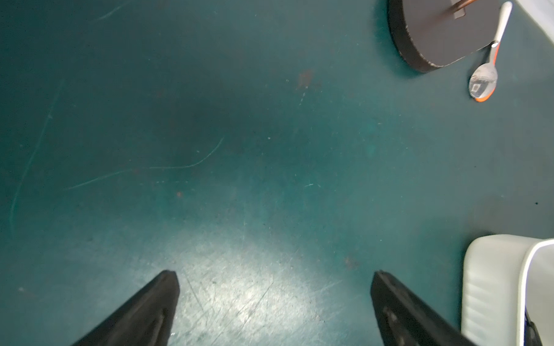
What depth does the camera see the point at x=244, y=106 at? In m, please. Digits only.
0.176
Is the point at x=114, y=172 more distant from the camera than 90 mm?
yep
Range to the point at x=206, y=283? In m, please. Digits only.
0.168
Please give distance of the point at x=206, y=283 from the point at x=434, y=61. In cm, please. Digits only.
33.2
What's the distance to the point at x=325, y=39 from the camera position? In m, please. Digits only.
0.207
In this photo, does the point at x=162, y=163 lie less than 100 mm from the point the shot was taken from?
nope
